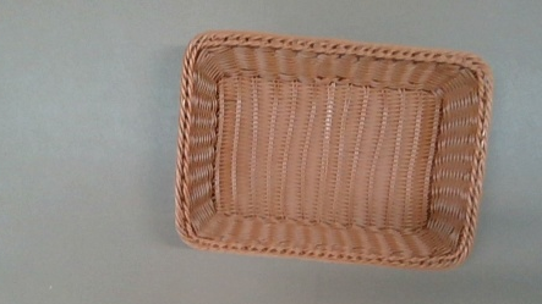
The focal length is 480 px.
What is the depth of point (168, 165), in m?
0.598
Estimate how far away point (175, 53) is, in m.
0.579
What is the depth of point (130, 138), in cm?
59.3
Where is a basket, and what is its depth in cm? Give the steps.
Location: (335, 150)
Opposite edges: (179, 136), (484, 163)
Apparent span = sqrt((484 - 179)^2 + (163 - 136)^2) = 306 px
True span ≈ 34.3 cm
Distance from the camera = focal length * true span / apparent span = 480 * 34.3 / 306 = 53.8 cm
